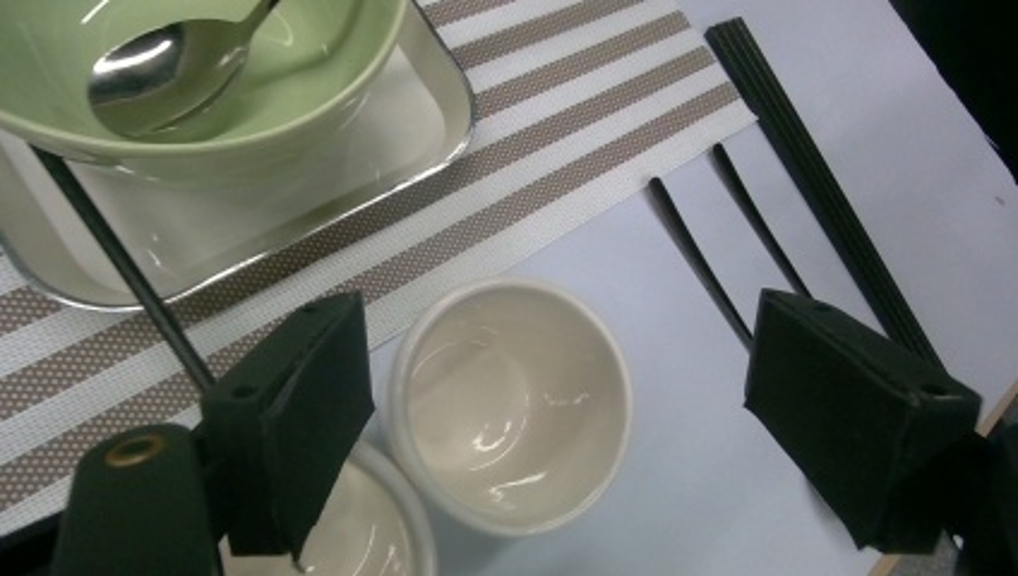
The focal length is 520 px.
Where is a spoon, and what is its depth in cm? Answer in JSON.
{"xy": [164, 75], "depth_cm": 15.1}
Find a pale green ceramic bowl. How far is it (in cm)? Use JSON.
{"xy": [322, 44], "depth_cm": 18.5}
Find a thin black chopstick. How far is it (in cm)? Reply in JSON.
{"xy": [673, 219], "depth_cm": 23.7}
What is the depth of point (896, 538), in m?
0.07
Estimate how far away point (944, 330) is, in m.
0.28
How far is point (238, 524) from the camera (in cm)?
6.5
